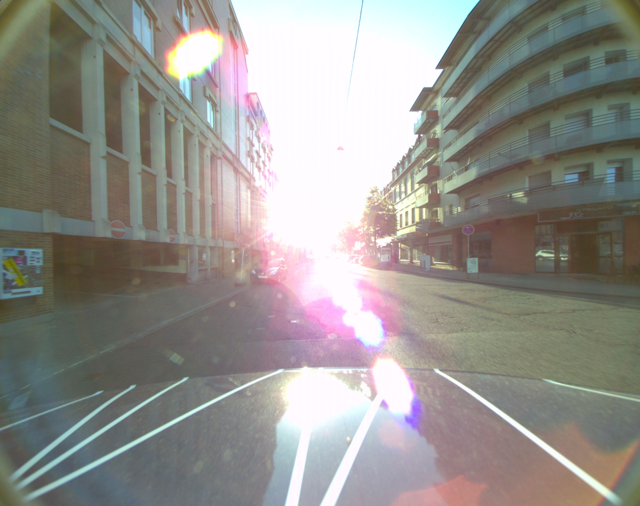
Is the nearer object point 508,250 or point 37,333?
point 37,333

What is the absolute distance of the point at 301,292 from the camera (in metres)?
10.4

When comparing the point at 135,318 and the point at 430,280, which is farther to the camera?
the point at 430,280

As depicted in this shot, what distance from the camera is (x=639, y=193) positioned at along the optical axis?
33.9 feet

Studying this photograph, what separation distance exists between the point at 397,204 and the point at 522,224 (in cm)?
2332

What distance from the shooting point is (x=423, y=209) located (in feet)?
88.5

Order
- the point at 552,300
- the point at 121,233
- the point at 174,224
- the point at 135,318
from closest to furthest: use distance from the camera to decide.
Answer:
the point at 135,318 < the point at 121,233 < the point at 552,300 < the point at 174,224

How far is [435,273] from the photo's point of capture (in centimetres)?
1807

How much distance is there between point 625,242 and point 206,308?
798 inches

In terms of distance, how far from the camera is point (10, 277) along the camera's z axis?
4.55 meters

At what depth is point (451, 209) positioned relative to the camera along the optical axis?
21.5 metres

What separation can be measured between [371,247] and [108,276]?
4952cm

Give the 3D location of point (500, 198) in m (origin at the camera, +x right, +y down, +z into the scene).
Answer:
(12.02, -3.84, 15.05)

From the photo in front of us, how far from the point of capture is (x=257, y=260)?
30.9 metres

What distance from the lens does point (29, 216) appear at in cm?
510

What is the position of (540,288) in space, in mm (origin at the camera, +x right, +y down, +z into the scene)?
(9980, 1526, 10250)

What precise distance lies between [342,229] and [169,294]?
156 ft

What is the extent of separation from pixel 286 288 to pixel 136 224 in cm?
661

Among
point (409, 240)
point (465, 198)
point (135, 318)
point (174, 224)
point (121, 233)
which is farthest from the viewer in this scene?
point (409, 240)

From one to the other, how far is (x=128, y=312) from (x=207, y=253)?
653cm

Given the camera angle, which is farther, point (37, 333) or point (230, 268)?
point (230, 268)

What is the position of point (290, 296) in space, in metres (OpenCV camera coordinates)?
(-1.28, 1.70, 9.28)

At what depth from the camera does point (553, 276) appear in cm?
1306
